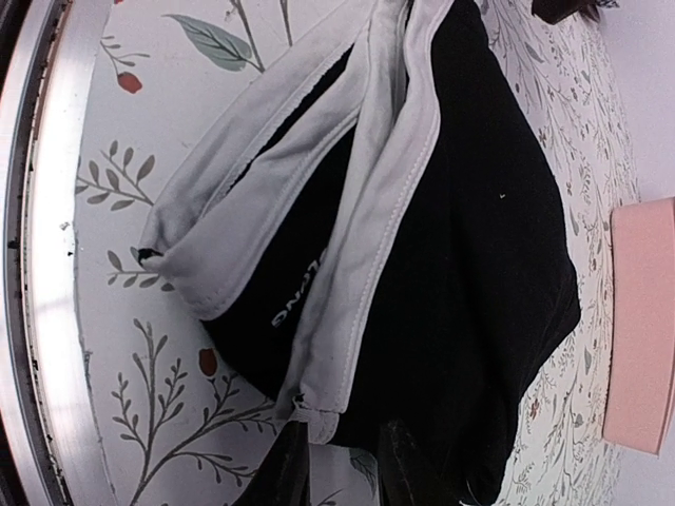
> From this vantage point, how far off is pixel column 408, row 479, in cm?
6.2
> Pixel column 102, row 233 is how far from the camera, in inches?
3.3
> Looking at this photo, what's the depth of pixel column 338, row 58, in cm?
12.8
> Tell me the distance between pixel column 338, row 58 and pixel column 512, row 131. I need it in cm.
8.7
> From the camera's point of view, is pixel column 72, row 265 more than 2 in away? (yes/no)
yes
